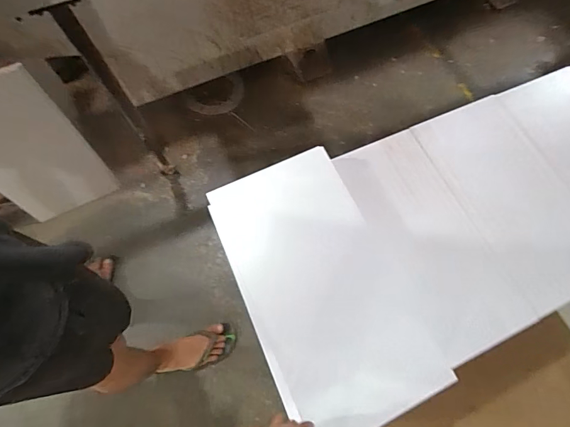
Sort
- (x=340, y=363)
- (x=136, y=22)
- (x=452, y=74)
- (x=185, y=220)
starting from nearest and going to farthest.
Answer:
1. (x=340, y=363)
2. (x=136, y=22)
3. (x=185, y=220)
4. (x=452, y=74)

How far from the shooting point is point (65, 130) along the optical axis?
1206mm

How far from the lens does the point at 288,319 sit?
828 mm

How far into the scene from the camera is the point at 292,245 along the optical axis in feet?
2.859

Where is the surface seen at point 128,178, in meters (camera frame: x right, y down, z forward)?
(-0.622, -0.143, 1.490)

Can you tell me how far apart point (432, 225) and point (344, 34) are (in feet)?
3.521

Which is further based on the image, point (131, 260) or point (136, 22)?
point (131, 260)

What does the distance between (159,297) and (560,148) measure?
52.56 inches

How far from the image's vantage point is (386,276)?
84.4 centimetres

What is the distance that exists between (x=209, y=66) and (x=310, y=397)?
1.210 metres

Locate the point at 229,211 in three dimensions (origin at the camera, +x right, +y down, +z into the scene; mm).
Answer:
(-131, -6, 888)

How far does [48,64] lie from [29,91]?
487 millimetres

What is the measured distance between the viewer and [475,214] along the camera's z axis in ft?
3.000

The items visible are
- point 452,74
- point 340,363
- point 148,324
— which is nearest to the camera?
point 340,363

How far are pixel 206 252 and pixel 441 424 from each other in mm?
934

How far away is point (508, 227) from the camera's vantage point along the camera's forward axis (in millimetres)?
897

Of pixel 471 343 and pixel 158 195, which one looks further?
pixel 158 195

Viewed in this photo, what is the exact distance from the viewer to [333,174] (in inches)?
34.72

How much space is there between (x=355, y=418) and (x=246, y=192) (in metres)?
0.518

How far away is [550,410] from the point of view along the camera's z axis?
1.029 meters

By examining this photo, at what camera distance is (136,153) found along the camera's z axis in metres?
1.512

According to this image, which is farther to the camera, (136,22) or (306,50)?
(306,50)

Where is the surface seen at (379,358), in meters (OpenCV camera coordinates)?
(0.195, 0.295, 0.761)
